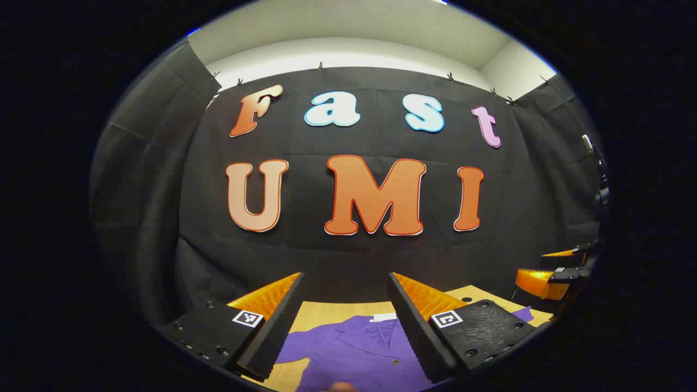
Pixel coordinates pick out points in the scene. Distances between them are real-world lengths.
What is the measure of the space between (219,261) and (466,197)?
1215mm

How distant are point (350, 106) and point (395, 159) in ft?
1.112

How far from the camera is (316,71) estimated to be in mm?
679

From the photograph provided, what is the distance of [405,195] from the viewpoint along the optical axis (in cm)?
64.6

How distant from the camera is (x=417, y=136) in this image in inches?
26.07

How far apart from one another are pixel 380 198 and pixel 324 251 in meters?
0.318

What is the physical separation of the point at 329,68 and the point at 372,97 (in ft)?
1.121

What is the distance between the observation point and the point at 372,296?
0.670 metres

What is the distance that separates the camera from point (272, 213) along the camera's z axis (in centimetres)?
65.4

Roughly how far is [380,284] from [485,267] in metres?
0.593

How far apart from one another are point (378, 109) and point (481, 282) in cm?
115.2

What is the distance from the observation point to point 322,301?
66.9 cm

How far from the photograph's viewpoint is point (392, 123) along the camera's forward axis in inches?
26.18

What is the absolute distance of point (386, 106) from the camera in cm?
66.9

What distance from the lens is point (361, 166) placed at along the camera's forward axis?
0.652 metres

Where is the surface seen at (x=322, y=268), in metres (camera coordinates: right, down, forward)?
(-0.106, 0.317, 0.658)

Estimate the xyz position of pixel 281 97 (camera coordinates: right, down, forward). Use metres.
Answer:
(-0.327, -0.575, 0.675)

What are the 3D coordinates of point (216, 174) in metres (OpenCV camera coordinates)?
(-0.638, -0.143, 0.662)
